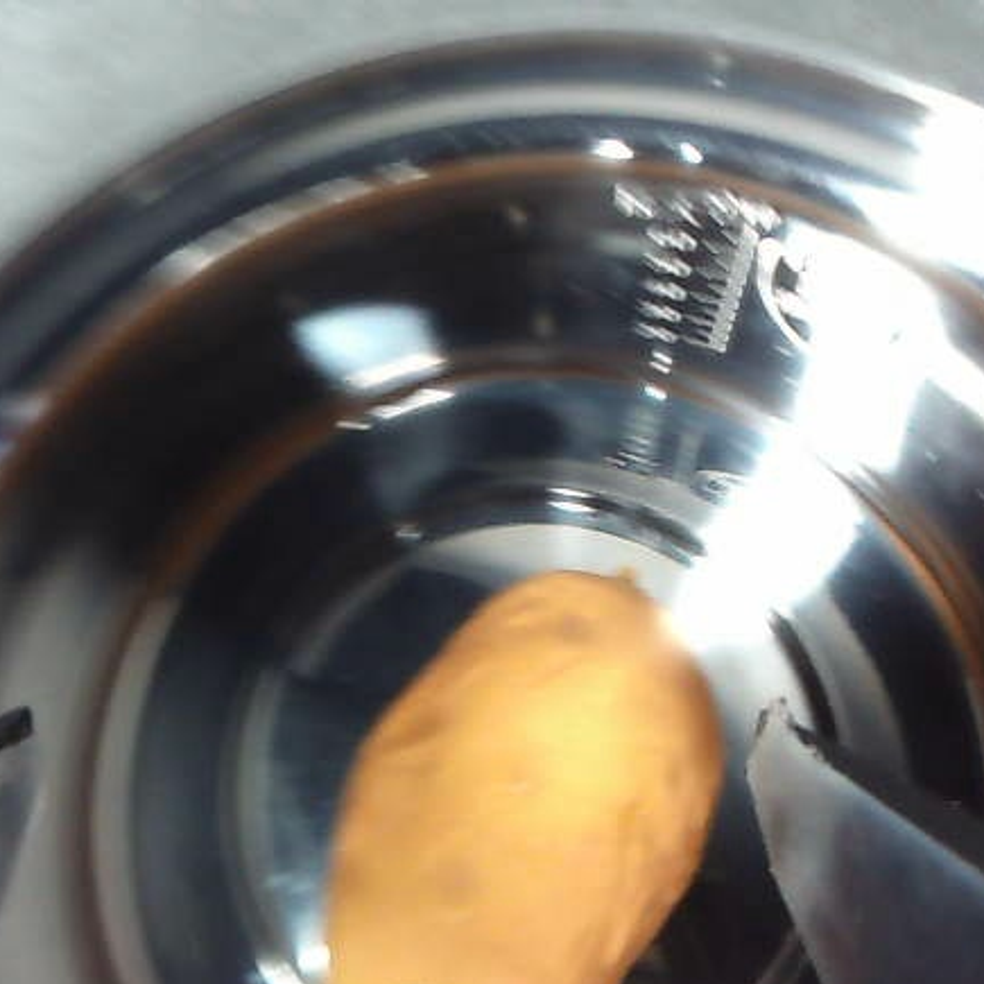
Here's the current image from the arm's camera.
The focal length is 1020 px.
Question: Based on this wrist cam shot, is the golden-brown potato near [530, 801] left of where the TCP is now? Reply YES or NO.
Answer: NO

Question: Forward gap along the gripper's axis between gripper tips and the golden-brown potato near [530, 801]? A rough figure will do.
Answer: 2 cm

